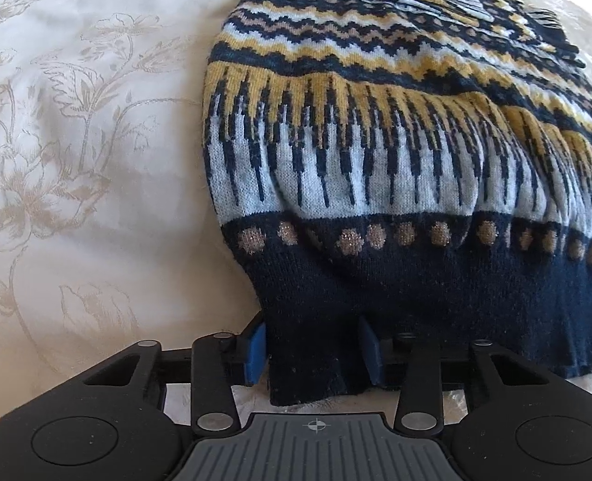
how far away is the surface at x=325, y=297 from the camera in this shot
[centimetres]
13.8 centimeters
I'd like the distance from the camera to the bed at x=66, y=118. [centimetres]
14.7 centimeters
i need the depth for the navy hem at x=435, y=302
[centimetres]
14.5 centimeters
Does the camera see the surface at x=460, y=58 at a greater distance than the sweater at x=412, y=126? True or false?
True
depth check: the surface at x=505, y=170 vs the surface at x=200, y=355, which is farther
The surface at x=505, y=170
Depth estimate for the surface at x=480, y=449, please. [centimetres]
4.8 centimeters
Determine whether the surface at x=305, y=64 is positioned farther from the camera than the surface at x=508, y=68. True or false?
False
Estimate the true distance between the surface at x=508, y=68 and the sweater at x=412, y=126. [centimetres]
17.4 centimeters
